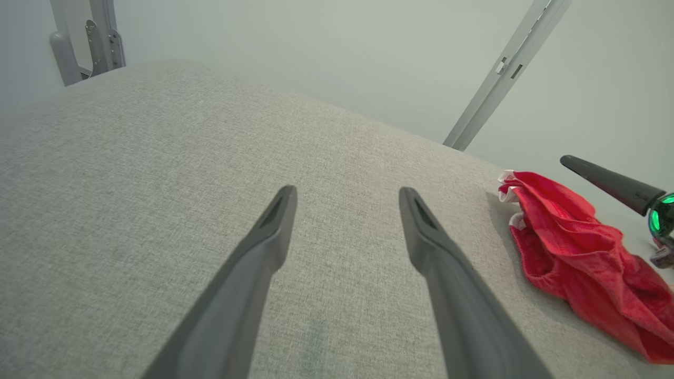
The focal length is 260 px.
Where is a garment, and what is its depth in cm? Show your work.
Position in the image: (574, 247)
Opposite edges: (566, 301), (617, 229)
Apparent size = √((617 − 566)² + (301 − 229)²) = 88 px
Physical size ≈ 7.5 cm
Depth = focal length × physical size / apparent size = 260 × 7.5 / 88 = 22.2 cm
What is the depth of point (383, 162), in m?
0.309
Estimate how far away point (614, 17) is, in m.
0.513
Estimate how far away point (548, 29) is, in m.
0.549
